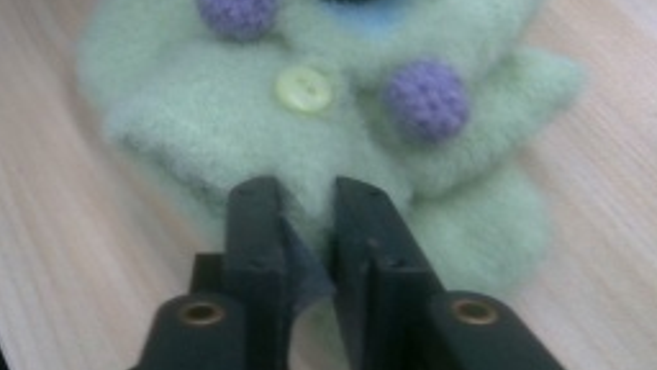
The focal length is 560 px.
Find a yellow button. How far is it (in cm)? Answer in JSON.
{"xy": [301, 86], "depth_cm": 10.0}
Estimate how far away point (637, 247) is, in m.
0.13
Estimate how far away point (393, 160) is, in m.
0.10
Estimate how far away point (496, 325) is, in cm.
6.5
